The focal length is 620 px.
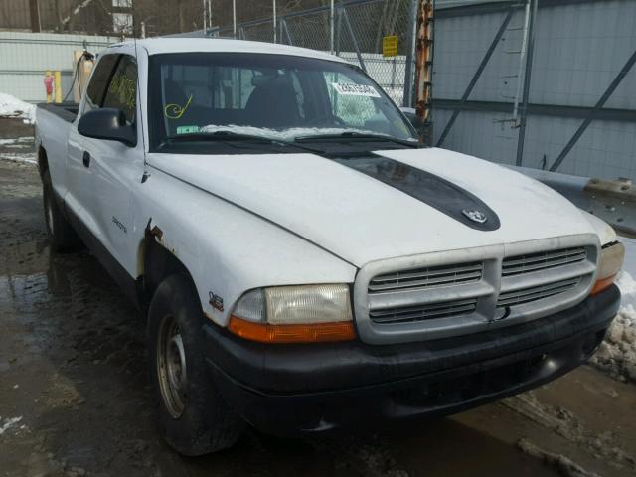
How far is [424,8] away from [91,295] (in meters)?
5.76

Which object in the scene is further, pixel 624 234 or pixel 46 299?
pixel 624 234

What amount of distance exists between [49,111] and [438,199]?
4.46m

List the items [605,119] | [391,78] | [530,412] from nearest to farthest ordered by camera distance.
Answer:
[530,412] < [605,119] < [391,78]

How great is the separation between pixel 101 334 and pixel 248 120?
179cm

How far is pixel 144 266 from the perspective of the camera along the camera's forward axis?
3164 millimetres

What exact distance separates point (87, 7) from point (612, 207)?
42782mm

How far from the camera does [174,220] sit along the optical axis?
2670mm

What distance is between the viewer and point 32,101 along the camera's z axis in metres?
22.7

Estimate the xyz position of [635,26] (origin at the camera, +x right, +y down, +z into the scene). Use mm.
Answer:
(3807, -2544, 7434)

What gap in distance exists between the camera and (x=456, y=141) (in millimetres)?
10258

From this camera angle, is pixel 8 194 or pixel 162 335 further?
pixel 8 194

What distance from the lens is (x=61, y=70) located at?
23.1 meters

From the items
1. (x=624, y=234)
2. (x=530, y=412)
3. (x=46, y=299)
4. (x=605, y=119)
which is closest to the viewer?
(x=530, y=412)

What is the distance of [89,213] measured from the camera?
13.7ft

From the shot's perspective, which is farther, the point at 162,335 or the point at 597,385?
the point at 597,385

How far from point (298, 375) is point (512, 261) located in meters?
1.00

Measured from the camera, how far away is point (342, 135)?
362 cm

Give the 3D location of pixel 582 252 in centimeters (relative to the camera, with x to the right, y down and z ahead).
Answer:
(118, 6, 277)

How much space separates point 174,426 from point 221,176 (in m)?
1.13

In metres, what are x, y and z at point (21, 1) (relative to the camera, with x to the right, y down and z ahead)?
(-18.78, -15.01, 39.25)

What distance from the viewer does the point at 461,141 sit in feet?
33.3

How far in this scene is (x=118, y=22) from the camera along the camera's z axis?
38625mm
